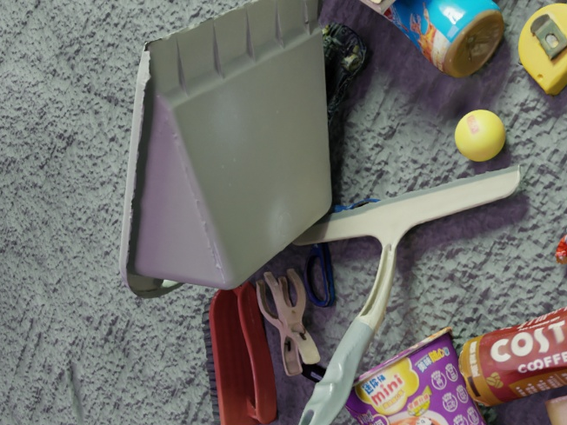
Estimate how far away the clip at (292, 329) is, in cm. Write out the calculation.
Opposite edges: (270, 271), (293, 376)
True span ≈ 10.3 cm
Span in pixels = √((293 − 270)² + (376 − 271)²) = 107 px
Focal length ≈ 800 px
Distance from the camera = focal length × true span ÷ span in pixels = 800 × 10.3 ÷ 107 = 77.0 cm
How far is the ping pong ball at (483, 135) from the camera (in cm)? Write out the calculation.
Opposite edges: (479, 109), (479, 162)
True span ≈ 4.3 cm
Span in pixels = 162 − 109 = 53 px
Distance from the camera = focal length × true span ÷ span in pixels = 800 × 4.3 ÷ 53 = 64.9 cm
